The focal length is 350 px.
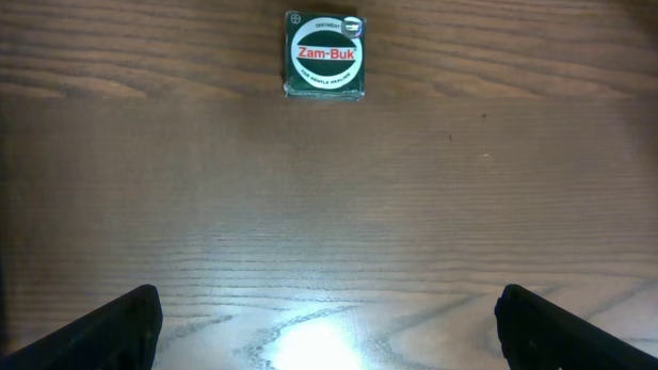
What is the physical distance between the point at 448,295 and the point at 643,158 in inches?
9.31

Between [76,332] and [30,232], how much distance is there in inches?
10.76

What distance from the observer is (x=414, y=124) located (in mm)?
305

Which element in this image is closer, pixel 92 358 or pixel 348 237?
pixel 92 358

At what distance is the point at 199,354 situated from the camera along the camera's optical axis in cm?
28.9

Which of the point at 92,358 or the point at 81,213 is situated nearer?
the point at 92,358

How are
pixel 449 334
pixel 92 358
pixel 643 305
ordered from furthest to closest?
pixel 643 305 → pixel 449 334 → pixel 92 358

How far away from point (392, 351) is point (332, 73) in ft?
0.81

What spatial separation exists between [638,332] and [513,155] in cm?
22.1

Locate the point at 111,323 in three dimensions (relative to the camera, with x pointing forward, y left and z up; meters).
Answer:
(0.075, 0.048, -0.031)

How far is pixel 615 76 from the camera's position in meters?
0.33

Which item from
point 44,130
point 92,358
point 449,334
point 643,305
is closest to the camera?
point 92,358

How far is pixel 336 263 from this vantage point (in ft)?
0.99

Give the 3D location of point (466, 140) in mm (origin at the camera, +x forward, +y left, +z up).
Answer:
(312, -124, 40)

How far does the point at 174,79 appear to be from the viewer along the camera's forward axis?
27.9 centimetres

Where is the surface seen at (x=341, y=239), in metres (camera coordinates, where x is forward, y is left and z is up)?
(0.300, -0.011, -0.047)

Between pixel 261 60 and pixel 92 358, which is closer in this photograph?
pixel 92 358

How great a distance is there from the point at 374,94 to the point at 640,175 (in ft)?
0.90

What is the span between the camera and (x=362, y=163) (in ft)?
0.99

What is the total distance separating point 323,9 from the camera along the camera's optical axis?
29.2 cm

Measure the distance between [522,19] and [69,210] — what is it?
423mm

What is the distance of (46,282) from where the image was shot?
0.27 meters

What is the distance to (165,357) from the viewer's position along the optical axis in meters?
0.28
